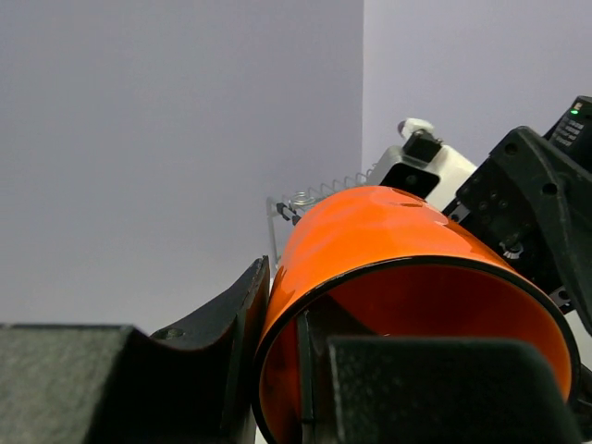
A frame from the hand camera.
From the camera, how far is the spot at column 209, row 125? Round it.

24 inches

From the camera, how far is the spot at column 263, row 42? Round it.

25 inches

From the camera, how far is the spot at column 348, row 140? Round it.

36 inches

From the camera, how far is the spot at column 61, row 156? Round it.

18 inches

From the camera, how far is the spot at column 394, row 70? Round it.

32 inches

